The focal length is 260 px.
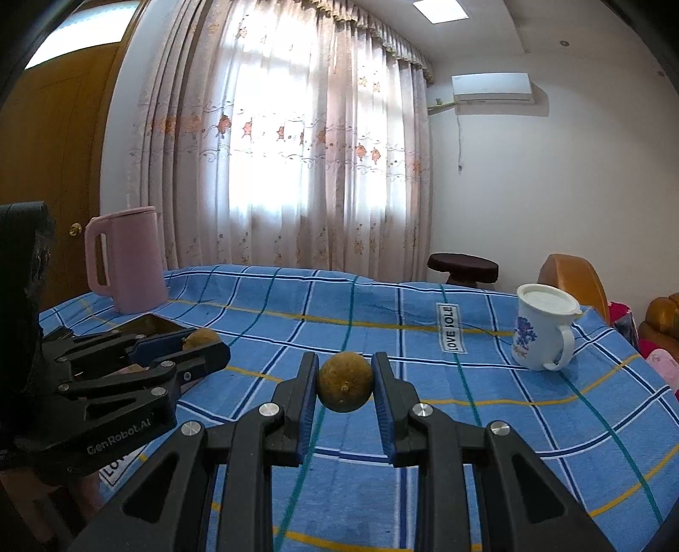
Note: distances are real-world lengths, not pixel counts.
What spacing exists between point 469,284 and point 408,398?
2045mm

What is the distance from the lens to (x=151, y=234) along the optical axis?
1.372ft

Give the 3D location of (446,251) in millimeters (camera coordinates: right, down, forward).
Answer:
(1017, -404, 2391)

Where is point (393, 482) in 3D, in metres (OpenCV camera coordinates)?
(0.037, 0.137, 0.149)

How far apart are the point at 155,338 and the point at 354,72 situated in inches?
76.97

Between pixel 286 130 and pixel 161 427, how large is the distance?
146.6 centimetres

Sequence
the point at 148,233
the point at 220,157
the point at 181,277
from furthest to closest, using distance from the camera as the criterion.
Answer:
the point at 220,157, the point at 181,277, the point at 148,233

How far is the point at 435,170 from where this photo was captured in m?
2.266

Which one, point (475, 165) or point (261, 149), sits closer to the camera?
point (261, 149)

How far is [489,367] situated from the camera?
28.7 centimetres

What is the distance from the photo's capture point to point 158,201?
820 mm

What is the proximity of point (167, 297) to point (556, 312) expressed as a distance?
0.708m

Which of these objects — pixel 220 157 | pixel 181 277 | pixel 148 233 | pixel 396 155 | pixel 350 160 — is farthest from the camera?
pixel 396 155

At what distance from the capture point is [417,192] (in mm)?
2143

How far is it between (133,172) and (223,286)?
30.77 inches

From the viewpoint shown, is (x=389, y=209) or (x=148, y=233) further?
(x=389, y=209)

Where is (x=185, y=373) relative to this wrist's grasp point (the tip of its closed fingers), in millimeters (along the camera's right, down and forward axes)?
(-83, 5, -16)

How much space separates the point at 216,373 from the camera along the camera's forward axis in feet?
0.887

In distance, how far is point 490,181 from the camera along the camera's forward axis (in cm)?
194.7

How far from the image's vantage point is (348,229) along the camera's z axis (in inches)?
66.25

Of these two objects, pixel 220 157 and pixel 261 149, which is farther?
pixel 261 149

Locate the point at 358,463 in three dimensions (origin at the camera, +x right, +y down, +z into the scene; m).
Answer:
(0.012, 0.131, 0.169)

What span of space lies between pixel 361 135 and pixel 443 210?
1174 mm

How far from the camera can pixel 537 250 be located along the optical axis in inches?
70.63

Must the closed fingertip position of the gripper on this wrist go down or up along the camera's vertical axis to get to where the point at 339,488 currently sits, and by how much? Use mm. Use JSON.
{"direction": "down", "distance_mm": 102}

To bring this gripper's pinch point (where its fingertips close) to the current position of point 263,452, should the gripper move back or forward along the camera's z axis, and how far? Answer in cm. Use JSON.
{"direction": "back", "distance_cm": 6.9}

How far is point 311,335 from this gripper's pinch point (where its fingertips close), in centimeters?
24.9
